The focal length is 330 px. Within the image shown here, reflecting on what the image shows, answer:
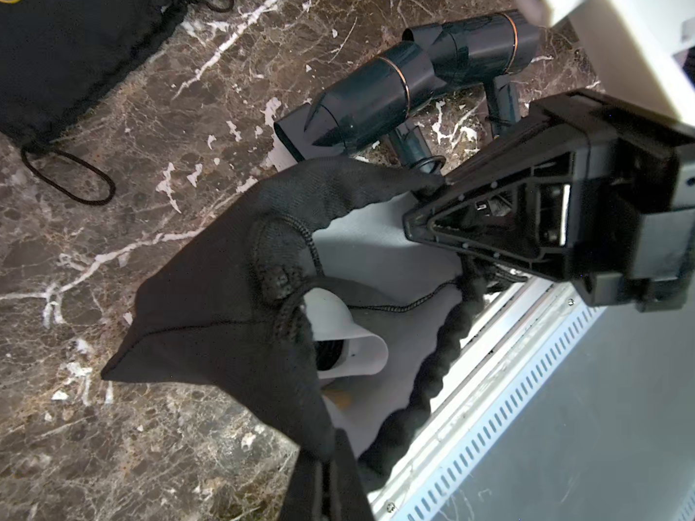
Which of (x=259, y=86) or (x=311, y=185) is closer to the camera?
(x=311, y=185)

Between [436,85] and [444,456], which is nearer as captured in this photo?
[436,85]

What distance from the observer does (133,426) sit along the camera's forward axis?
10.71 inches

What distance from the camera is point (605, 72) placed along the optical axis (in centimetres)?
15.0

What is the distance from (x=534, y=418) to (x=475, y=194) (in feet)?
1.344

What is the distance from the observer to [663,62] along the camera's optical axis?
0.128m

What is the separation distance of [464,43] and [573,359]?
0.413 m

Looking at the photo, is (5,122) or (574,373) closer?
(5,122)

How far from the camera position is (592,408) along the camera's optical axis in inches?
19.46

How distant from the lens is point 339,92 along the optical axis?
30.1cm

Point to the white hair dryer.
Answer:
(348,341)

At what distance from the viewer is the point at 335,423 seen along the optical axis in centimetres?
14.4

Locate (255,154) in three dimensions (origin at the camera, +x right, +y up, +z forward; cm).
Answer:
(-9.3, 9.9, 32.1)

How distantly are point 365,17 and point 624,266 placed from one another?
1.193ft

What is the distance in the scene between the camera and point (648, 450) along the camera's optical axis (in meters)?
0.539

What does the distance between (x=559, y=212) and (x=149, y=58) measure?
0.341 m

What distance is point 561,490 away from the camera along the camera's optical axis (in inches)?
18.32

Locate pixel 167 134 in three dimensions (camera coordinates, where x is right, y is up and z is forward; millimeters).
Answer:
(-166, 108, 290)
